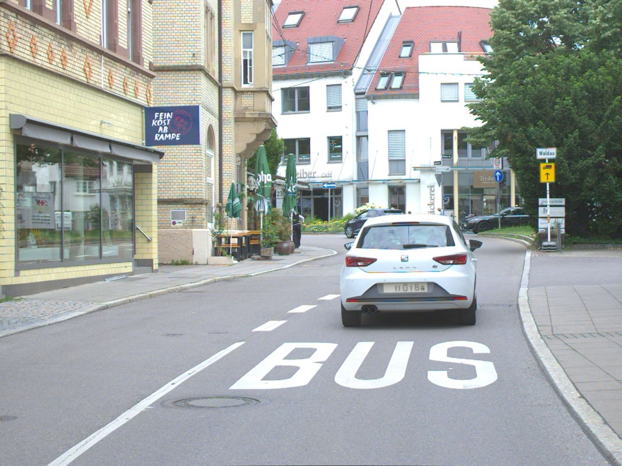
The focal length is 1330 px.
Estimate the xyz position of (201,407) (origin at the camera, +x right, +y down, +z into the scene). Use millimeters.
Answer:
(-868, 1375, 10592)

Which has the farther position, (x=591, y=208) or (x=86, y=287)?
(x=591, y=208)

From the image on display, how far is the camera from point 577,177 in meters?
40.5

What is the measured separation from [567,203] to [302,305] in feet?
70.3

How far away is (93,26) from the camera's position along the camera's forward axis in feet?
87.0

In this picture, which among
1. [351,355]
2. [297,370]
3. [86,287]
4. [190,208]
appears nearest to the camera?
[297,370]

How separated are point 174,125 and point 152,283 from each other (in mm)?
5213

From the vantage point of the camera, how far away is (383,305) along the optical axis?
16138mm

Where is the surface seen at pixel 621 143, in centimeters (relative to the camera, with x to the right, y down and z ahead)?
(949, -273, 4059)

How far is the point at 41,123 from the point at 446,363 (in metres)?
11.9

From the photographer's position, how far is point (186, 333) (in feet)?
55.8

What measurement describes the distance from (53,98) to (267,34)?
804 inches

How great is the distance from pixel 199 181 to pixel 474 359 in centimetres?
2516

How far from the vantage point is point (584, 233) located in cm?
4335

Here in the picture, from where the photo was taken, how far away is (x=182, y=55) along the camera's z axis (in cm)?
3807

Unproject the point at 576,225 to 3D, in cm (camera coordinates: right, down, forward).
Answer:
(829, -24, 4147)

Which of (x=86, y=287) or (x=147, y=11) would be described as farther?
(x=147, y=11)

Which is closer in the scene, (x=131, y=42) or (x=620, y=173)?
(x=131, y=42)

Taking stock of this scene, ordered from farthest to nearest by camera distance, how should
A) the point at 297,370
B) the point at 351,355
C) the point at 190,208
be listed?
1. the point at 190,208
2. the point at 351,355
3. the point at 297,370

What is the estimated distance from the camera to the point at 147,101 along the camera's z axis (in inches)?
1197

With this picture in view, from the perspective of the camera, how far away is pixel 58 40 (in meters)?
24.4

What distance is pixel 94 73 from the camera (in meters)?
26.6

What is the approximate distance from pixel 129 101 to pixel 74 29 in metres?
3.83
